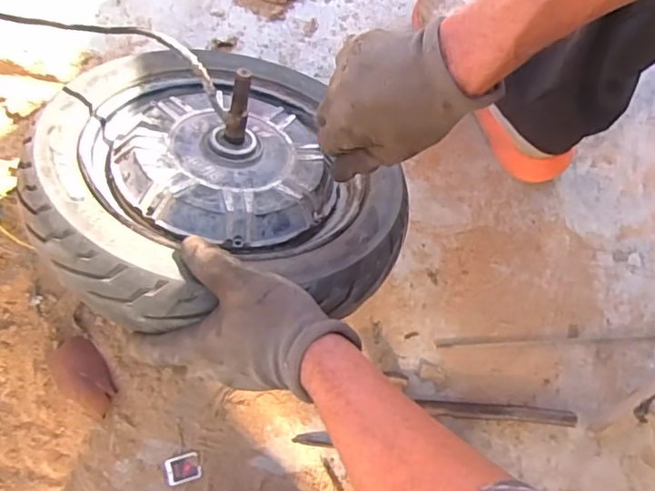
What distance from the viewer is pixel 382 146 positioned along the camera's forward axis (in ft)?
1.38

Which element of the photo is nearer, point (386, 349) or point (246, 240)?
point (246, 240)

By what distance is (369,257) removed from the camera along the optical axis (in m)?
0.47

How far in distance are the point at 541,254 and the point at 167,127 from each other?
45.4 cm

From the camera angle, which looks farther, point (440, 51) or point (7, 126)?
point (7, 126)

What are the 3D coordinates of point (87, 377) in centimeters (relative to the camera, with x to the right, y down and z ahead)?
(-26.3, 14.4, 60.2)

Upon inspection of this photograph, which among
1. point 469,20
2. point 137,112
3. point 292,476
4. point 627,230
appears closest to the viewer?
point 469,20

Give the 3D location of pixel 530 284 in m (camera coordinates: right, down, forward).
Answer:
(0.242, 0.047, 0.667)

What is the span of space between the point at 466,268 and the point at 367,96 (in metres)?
0.33

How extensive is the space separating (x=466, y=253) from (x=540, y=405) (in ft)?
0.63

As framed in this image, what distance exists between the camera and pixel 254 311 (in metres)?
0.39

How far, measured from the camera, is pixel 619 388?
2.116 ft

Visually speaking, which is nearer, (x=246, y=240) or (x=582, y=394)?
(x=246, y=240)

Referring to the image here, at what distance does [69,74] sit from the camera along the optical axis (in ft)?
2.28

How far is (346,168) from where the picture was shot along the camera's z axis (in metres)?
0.45

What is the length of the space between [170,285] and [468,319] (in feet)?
1.26

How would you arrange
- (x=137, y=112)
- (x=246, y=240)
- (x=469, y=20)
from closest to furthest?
(x=469, y=20) → (x=246, y=240) → (x=137, y=112)

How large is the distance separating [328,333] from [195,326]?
0.336 ft

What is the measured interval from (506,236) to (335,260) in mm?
303

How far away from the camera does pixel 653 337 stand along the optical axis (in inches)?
25.94

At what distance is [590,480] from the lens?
62.0 cm

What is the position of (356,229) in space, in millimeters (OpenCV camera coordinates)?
(26, -15, 494)

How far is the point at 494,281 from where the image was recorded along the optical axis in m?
0.67
